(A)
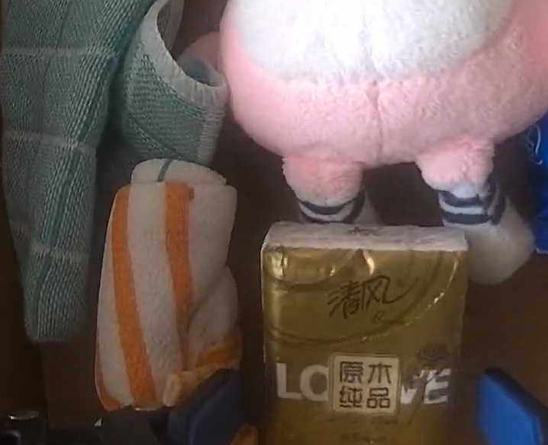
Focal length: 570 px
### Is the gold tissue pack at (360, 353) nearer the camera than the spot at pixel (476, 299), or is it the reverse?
The gold tissue pack at (360, 353).

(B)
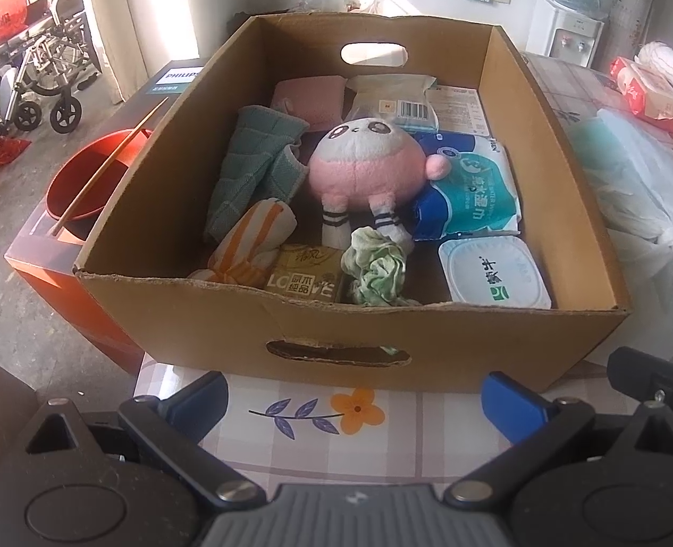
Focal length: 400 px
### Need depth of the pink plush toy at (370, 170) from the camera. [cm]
28.1 cm.

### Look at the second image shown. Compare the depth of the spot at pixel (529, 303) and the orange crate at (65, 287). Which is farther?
The orange crate at (65, 287).

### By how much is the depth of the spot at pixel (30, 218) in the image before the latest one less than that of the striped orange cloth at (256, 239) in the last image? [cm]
11.6 cm.

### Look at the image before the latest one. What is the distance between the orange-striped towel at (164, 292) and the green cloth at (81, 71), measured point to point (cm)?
6.7 cm.

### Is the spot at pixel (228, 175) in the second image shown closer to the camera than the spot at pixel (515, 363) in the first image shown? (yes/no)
No.

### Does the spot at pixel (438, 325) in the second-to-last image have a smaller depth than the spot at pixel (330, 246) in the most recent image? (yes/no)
Yes.

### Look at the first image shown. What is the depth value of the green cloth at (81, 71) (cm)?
15.4 cm.

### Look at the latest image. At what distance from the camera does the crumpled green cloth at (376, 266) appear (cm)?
22.5 cm.

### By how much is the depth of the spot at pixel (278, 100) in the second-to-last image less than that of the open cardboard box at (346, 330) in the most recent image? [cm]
4.4 cm.

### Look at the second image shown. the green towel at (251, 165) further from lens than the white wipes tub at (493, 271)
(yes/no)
Yes.

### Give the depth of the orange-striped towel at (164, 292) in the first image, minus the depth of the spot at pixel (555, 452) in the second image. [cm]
8.1 cm.

